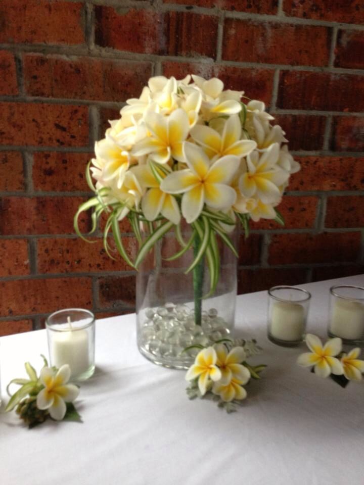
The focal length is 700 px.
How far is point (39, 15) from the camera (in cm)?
105.3
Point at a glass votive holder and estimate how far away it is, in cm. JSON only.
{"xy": [72, 341], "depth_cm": 84.3}
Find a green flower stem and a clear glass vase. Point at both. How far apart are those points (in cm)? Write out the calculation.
Green flower stem: pixel (198, 281), depth ≈ 88.1 cm
Clear glass vase: pixel (183, 302), depth ≈ 91.9 cm
Gap across the image ≈ 3.6 cm
Depth gap = 91.9 − 88.1 = 3.8 cm
Distance = √(gap across the image² + depth gap²) = √(3.6² + 3.8²) = 5.2 cm
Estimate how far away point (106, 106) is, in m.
1.12
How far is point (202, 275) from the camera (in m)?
0.88
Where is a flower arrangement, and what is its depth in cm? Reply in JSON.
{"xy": [187, 170], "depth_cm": 76.0}
